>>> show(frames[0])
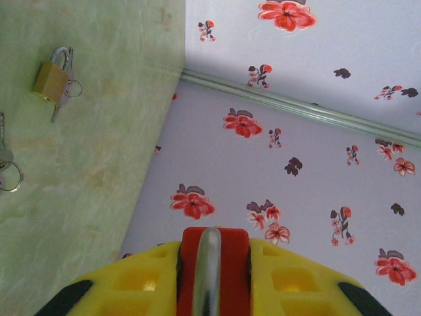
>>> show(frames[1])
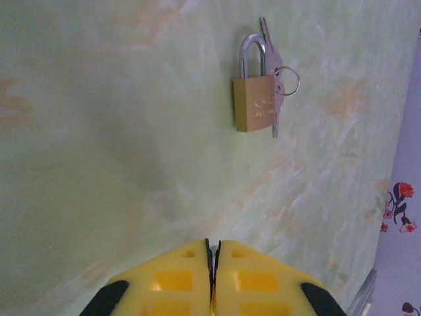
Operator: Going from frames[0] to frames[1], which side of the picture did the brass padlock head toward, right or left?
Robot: right
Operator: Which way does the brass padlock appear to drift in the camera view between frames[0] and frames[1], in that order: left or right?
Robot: right
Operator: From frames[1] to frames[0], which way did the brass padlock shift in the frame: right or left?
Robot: left
